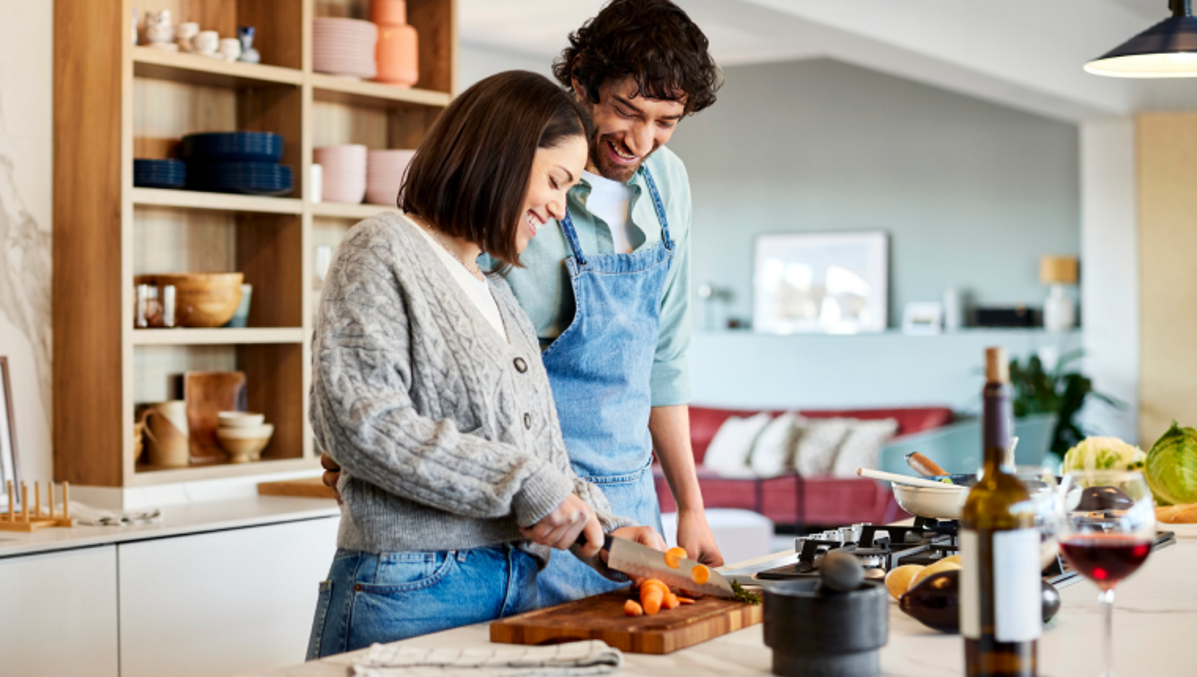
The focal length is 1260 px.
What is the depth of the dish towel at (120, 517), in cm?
275.0
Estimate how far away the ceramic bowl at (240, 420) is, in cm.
328.7
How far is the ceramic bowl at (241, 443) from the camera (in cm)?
329.1
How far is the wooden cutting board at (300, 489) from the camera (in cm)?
324.4
